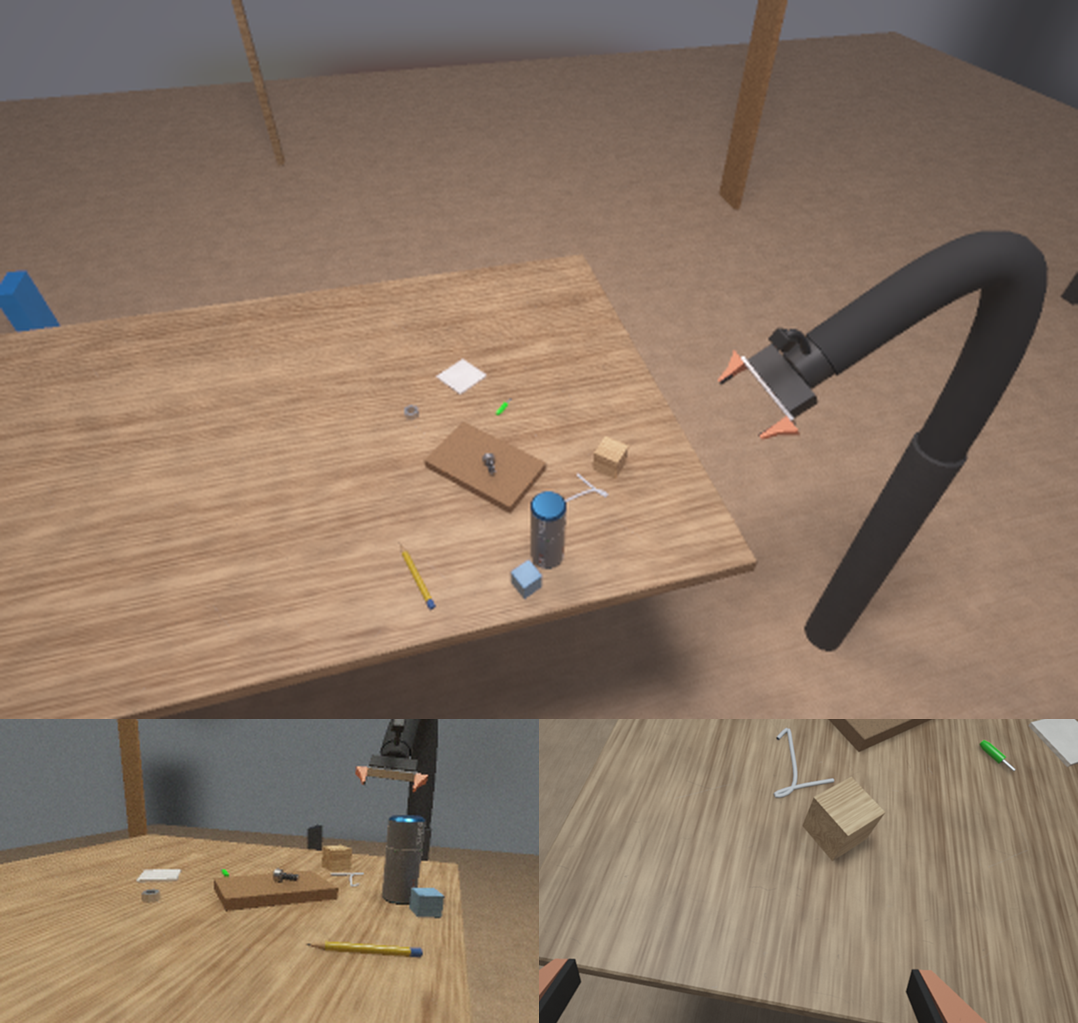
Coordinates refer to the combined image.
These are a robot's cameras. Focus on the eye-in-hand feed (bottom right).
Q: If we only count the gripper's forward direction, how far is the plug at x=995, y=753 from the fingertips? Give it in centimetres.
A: around 35.5 cm
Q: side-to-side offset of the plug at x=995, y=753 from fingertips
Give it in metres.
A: 0.269 m right
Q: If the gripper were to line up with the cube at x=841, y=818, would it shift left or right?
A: right
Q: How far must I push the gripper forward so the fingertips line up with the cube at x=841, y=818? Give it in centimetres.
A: around 20.3 cm
